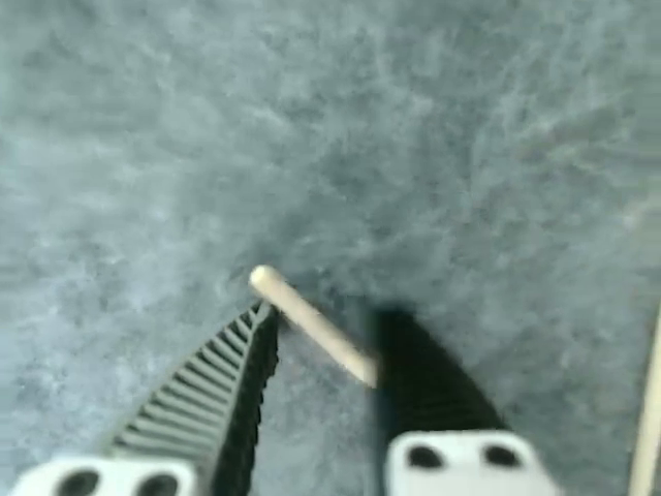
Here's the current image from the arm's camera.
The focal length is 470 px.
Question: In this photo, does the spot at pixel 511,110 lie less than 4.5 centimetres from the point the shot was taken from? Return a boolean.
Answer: false

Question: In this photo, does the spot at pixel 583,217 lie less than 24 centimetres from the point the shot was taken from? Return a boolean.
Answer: true

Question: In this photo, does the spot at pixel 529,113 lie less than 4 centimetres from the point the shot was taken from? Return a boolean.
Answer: false

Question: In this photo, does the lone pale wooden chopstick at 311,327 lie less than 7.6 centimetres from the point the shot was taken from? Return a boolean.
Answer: false

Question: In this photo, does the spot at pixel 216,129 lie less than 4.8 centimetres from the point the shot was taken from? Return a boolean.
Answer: false

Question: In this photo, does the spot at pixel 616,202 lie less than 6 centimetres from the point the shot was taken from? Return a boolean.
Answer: false

